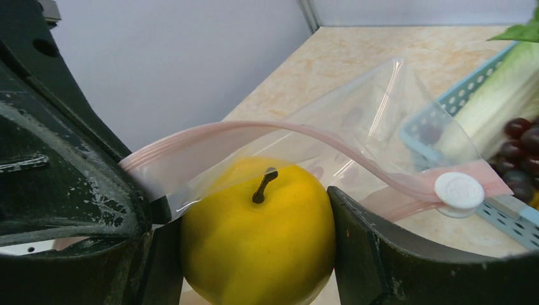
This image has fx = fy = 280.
The yellow fruit at (257,247) within 3 centimetres of the fingers' ends? Return a boolean.
False

